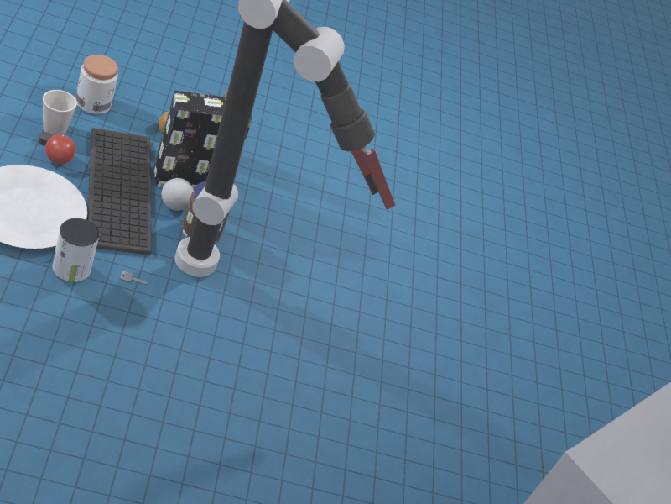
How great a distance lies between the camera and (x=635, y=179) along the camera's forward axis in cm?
300.3

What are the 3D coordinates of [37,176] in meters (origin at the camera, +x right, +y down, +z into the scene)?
(-0.618, -0.156, 2.281)

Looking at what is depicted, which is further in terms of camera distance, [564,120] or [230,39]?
[564,120]

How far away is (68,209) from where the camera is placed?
225.1cm

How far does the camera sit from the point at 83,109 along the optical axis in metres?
2.48

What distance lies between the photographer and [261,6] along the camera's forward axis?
5.956ft

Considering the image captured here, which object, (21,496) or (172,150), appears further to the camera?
(172,150)

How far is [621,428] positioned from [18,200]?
4.775 ft

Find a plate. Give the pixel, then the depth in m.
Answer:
(36, 206), 2.237 m

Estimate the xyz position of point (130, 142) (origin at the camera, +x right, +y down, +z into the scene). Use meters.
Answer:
(-0.456, -0.243, 2.444)

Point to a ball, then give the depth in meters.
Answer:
(177, 194), 2.312 meters

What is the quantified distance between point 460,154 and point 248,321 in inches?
34.84

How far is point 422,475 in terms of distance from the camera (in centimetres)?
207.7

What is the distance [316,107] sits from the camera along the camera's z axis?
2.77 meters

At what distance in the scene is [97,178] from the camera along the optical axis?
7.640ft

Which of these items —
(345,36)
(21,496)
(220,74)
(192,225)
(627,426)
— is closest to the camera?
(627,426)

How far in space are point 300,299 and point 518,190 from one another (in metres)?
0.78

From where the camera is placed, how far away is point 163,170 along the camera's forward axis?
7.745 feet

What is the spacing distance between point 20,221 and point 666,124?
195.3 cm
